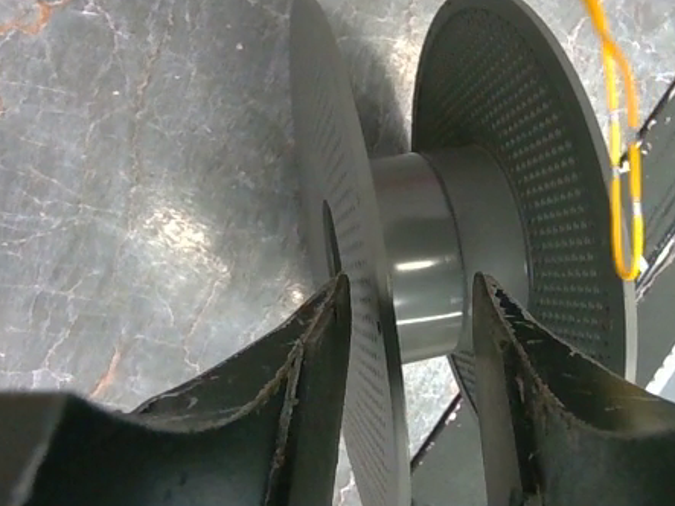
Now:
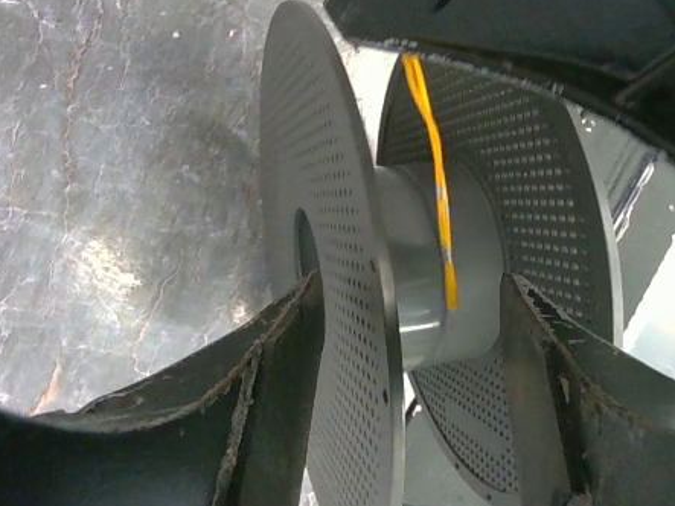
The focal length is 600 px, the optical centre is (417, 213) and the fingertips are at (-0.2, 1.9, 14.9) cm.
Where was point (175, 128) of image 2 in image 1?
[235, 136]
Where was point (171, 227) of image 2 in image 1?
[225, 230]
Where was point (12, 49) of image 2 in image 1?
[90, 58]
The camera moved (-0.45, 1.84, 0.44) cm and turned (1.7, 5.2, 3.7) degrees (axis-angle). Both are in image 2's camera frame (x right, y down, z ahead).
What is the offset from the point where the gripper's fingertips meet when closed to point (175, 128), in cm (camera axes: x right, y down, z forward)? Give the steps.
In image 1: (235, 136)
Lens distortion: small
Corrected for the turn = (235, 136) rotated by (-1.7, -5.2, -3.7) degrees = (170, 166)
Shift in y = 166 - 128 = 38 px
Pixels from centre = 166 - 213 = -47 px
Depth = (focal length * move down - pixels from centre * move ahead) / shift = (600 * 1.84 - (-47) * 0.44) / 38 = (1104 - (-20.68)) / 38 = 1124.68 / 38 = 29.6 cm
Right of the camera = (x - centre x) * depth / focal length = (175 - 417) * 29.6 / 600 = -11.9 cm
Down from the camera = (y - centre y) * depth / focal length = (128 - 213) * 29.6 / 600 = -4.2 cm
From the fingertips = (right, down, depth) - fingertips = (-11.9, -4.2, 29.6) - (-0.2, 1.9, 14.9) = (-11.7, -6.1, 14.7) cm
If I closed now, would that point be between the fingertips? no
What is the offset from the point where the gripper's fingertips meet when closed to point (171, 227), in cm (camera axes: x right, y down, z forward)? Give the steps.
In image 1: (225, 230)
Lens distortion: small
Corrected for the turn = (225, 230) rotated by (-1.7, -5.2, -3.7) degrees = (165, 263)
Shift in y = 263 - 227 = 36 px
Pixels from centre = 263 - 213 = 50 px
Depth = (focal length * move down - pixels from centre * move ahead) / shift = (600 * 1.84 - 50 * 0.44) / 36 = (1104 - 22) / 36 = 1082 / 36 = 30.1 cm
Right of the camera = (x - centre x) * depth / focal length = (171 - 417) * 30.1 / 600 = -12.3 cm
Down from the camera = (y - centre y) * depth / focal length = (227 - 213) * 30.1 / 600 = 0.7 cm
From the fingertips = (right, down, depth) - fingertips = (-12.3, 0.7, 30.1) - (-0.2, 1.9, 14.9) = (-12.1, -1.2, 15.2) cm
If I closed now, would that point be between the fingertips? no
